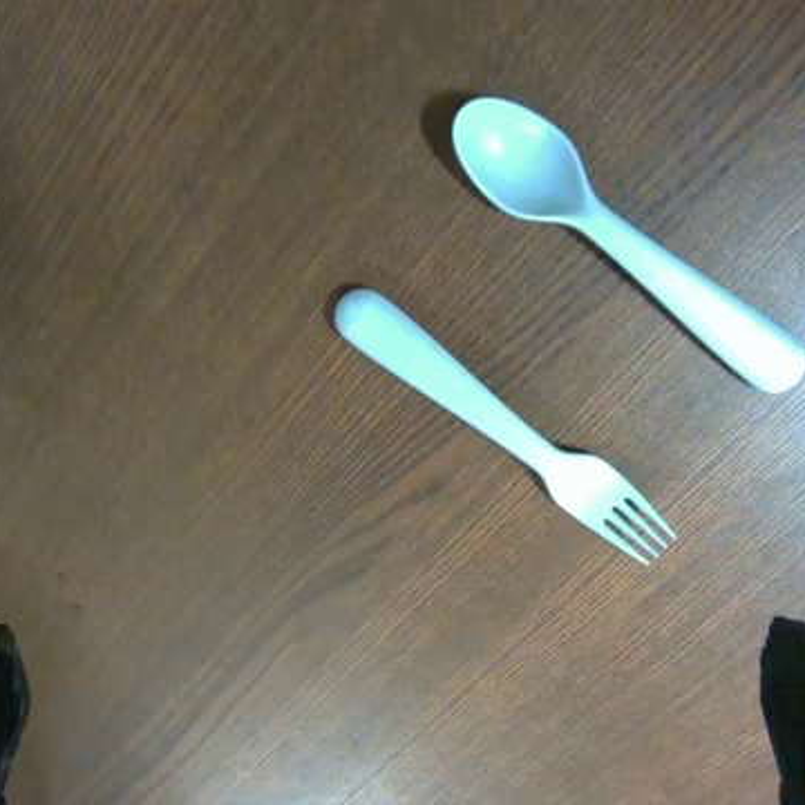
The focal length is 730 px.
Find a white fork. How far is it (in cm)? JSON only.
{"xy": [586, 484], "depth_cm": 29.2}
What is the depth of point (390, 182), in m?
0.28
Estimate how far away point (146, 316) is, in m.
0.30
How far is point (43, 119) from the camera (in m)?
0.28
